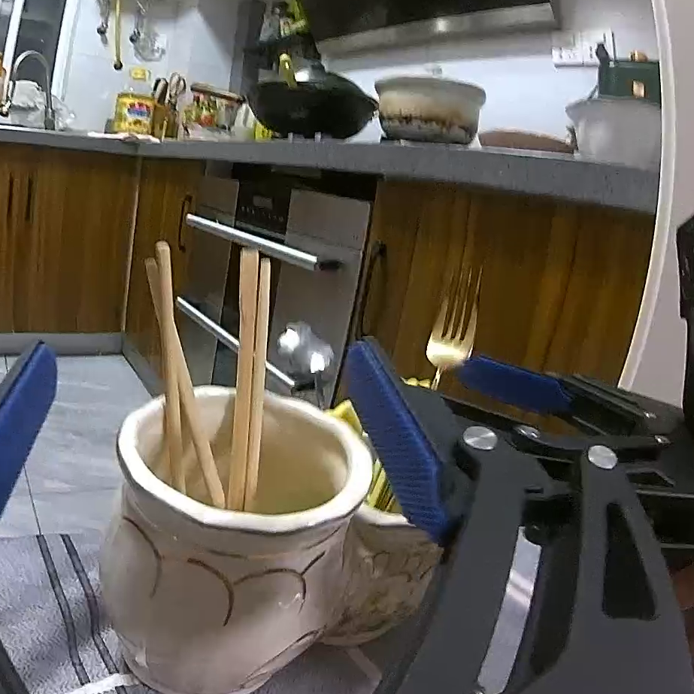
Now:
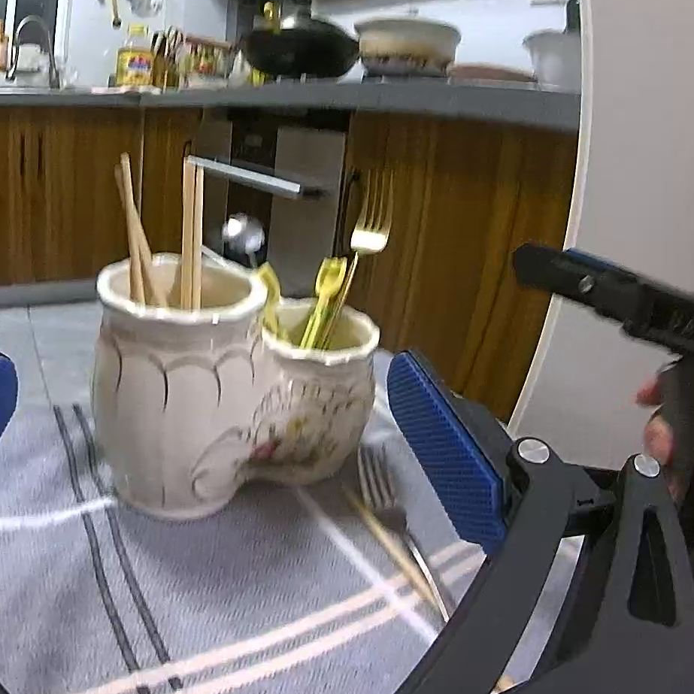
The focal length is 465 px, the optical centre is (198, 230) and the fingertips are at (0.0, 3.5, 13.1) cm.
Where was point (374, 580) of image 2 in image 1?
out of view
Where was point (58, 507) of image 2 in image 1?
[55, 689]
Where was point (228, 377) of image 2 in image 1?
[315, 582]
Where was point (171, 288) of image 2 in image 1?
[217, 431]
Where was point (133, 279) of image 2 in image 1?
[167, 418]
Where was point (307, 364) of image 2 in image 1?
[397, 529]
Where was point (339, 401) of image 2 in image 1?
[427, 566]
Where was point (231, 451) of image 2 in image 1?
[297, 650]
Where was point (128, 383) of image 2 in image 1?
[170, 592]
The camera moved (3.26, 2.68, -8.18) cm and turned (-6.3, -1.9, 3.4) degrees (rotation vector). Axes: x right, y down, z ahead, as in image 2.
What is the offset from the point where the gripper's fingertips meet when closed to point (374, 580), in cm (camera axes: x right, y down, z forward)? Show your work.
In image 1: out of view, so can't triangulate
Depth by eye ≈ 17.4 cm
Right of the camera ≈ 9.0 cm
Down from the camera ≈ 18.0 cm
From the fingertips = (right, down, depth) - fingertips = (9.0, 18.0, 17.4) - (0.0, 3.5, 13.1) = (9.0, 14.5, 4.3) cm
Between the fingers? no
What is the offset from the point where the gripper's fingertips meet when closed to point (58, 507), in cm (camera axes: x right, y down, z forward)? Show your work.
In image 1: (55, 689)
Lens distortion: too large to triangulate
Depth by eye ≈ 21.9 cm
Right of the camera ≈ -7.9 cm
Down from the camera ≈ 15.6 cm
From the fingertips = (right, down, depth) - fingertips = (-7.9, 15.6, 21.9) - (0.0, 3.5, 13.1) = (-7.9, 12.1, 8.8) cm
Between the fingers? no
